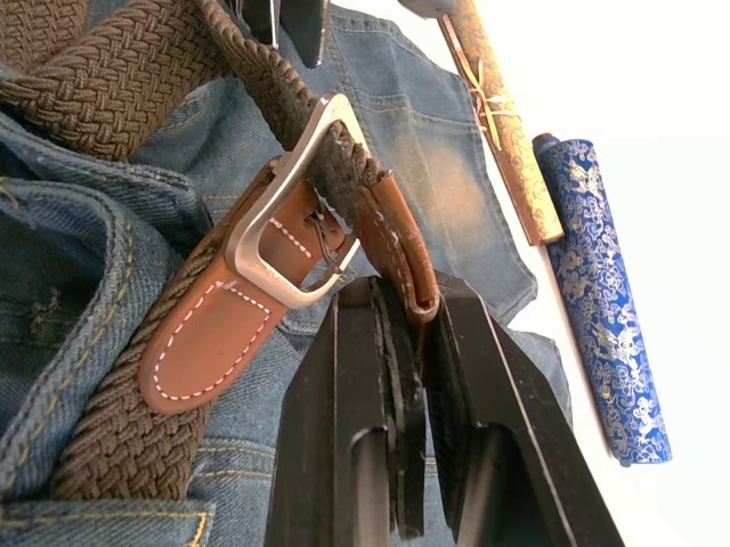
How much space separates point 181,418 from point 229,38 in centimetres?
8.6

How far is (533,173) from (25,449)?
1.856ft

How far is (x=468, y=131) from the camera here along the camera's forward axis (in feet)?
1.592

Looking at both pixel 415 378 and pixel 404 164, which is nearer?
pixel 415 378

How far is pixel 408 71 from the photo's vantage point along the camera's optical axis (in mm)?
408

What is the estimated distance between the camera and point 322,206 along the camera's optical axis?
0.342 feet

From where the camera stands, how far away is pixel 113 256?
3.71 inches

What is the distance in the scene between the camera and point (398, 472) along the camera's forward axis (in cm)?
6.4

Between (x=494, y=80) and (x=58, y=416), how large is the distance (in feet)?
1.948

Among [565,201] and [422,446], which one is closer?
[422,446]

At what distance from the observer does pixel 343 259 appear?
11.4cm

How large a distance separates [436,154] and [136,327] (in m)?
0.358

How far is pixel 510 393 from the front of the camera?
6.2 cm

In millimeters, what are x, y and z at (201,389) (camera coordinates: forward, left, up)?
(98, 36, -27)

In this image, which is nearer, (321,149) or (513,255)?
(321,149)

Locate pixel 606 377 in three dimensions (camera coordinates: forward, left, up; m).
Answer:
(0.517, -0.278, -0.127)

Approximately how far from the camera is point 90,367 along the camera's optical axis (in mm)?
83

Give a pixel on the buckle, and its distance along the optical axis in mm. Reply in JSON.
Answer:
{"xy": [299, 189], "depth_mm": 99}
